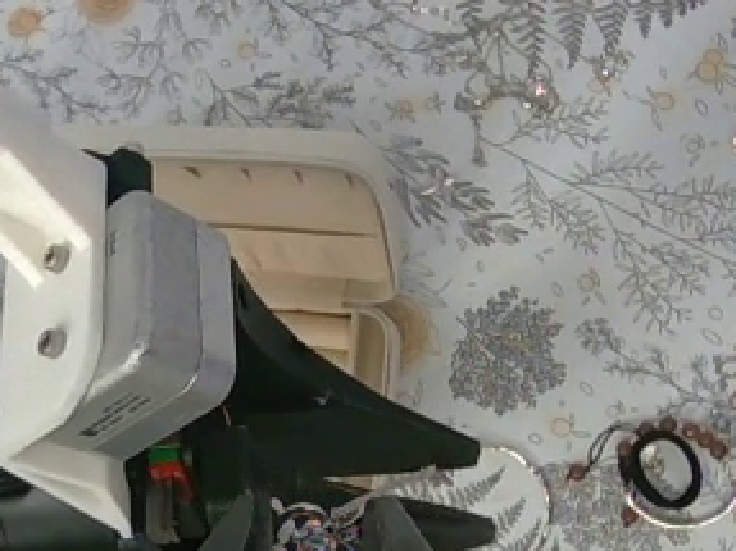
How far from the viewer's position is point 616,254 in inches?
19.78

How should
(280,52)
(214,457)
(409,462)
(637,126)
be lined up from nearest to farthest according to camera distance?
(214,457)
(409,462)
(637,126)
(280,52)

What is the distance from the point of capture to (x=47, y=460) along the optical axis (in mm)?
204

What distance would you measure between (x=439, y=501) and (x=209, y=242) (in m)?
0.322

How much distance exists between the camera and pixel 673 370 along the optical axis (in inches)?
19.19

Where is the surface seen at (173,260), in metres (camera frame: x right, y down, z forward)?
(-0.038, -0.003, 0.198)

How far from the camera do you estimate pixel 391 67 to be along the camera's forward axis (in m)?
0.543

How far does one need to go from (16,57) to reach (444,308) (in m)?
0.296

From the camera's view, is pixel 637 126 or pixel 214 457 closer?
pixel 214 457

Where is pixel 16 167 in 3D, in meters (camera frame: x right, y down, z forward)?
(-0.067, -0.020, 0.190)

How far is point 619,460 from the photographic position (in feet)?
1.577

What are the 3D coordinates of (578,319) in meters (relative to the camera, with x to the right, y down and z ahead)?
(0.103, 0.022, 0.501)

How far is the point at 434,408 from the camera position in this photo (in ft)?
1.670

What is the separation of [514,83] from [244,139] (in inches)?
6.58

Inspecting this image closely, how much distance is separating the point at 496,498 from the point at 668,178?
178 mm

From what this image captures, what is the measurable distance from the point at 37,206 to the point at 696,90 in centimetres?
39.3

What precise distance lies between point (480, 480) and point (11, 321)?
1.109ft

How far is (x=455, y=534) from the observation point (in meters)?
0.298

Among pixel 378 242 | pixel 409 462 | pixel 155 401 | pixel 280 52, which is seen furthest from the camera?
pixel 280 52

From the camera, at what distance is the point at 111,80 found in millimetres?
579

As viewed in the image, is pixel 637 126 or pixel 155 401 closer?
pixel 155 401

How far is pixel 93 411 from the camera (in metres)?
0.195
